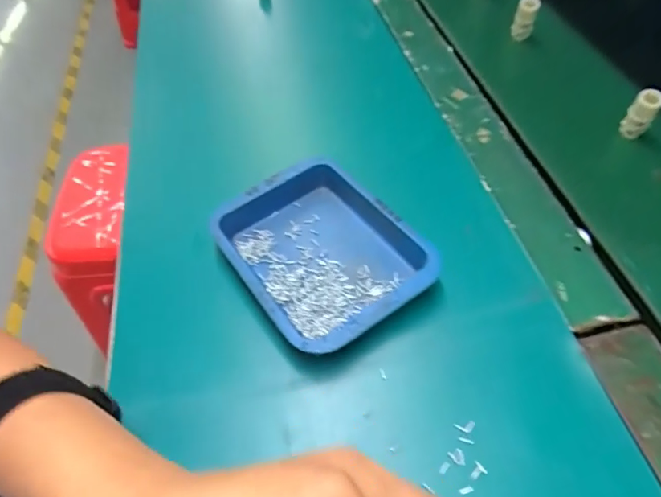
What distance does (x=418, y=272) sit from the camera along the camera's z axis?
1.055ft

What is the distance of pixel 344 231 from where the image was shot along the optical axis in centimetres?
36.6

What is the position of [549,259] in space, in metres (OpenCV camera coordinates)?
(0.161, 0.008, 0.350)

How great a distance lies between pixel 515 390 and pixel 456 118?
0.262 m

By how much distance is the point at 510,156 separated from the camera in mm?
407

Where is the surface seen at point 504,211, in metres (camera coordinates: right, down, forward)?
(0.139, -0.030, 0.380)

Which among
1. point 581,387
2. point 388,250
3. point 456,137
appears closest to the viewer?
point 581,387

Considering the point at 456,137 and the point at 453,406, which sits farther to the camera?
the point at 456,137

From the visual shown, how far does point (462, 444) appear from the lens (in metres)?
0.276

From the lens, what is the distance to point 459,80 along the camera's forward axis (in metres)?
0.482

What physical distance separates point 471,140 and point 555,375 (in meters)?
0.221

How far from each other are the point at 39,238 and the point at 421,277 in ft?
4.580

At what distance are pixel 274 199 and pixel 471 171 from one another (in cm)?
17.0

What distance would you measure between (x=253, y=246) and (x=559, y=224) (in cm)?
23.9

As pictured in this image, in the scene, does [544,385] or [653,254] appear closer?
[544,385]

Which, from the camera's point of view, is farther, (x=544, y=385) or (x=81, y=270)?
(x=81, y=270)

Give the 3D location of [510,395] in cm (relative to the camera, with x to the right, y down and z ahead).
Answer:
(11.0, 9.0, 29.0)

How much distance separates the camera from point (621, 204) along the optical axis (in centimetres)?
39.3

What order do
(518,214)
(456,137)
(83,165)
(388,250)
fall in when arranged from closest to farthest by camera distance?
(388,250) < (518,214) < (456,137) < (83,165)

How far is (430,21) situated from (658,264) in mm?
375

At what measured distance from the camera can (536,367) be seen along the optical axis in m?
0.296

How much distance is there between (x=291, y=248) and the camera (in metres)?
0.370

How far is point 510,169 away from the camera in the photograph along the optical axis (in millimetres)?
398
